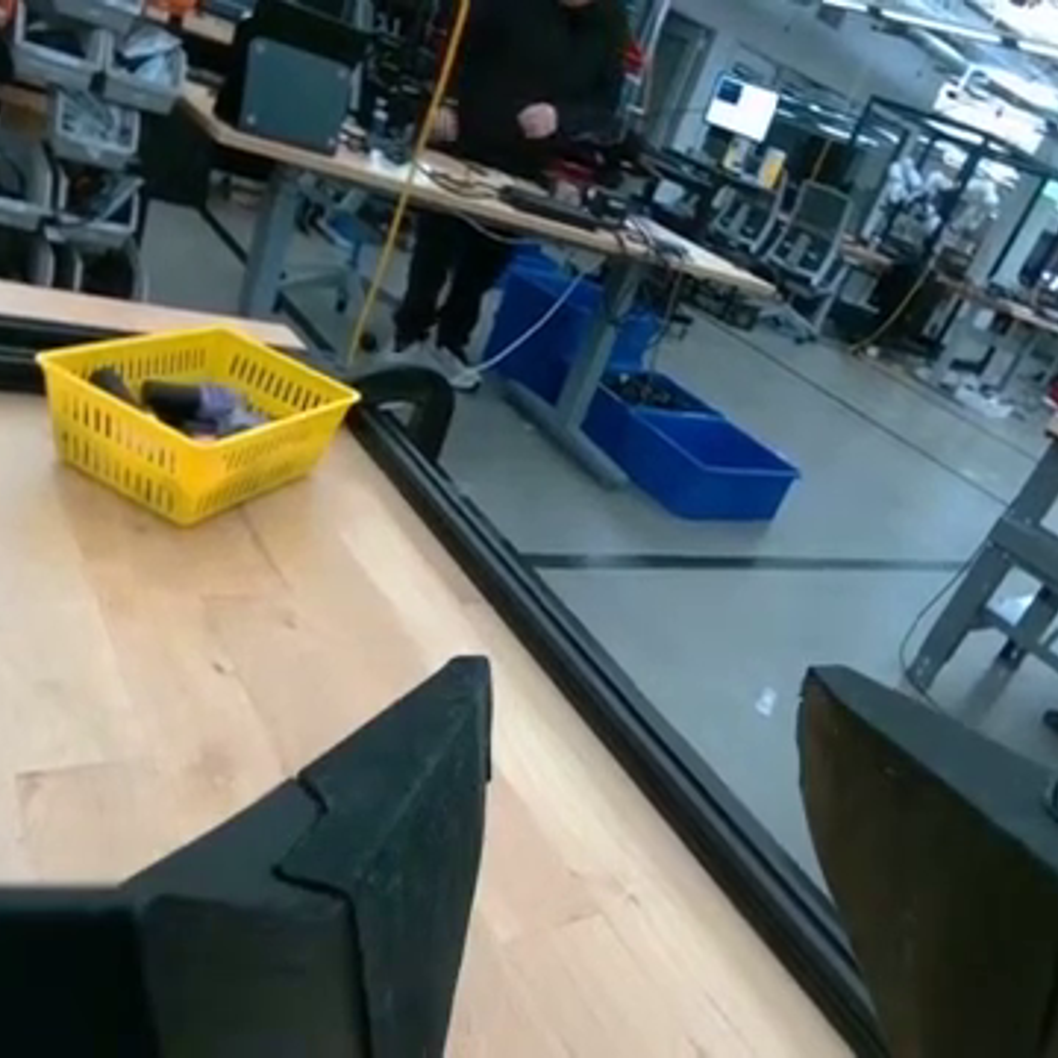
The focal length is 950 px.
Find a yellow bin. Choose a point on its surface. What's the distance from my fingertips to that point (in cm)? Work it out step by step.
Where the fingertips would meet: at (637, 692), depth ≈ 10.9 cm
Yellow bin: at (183, 474), depth ≈ 47.9 cm
Forward = object depth − fingertip depth = 47.9 − 10.9 = 37.0 cm
Right of the fingertips ≈ -19.5 cm
Down from the fingertips ≈ -4.8 cm
Distance = √(forward² + right² + down²) = √(37.0² + (-19.5)² + (-4.8)²) = 42.1 cm
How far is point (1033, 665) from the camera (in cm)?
294.2
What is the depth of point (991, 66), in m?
4.709
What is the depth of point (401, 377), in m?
0.703
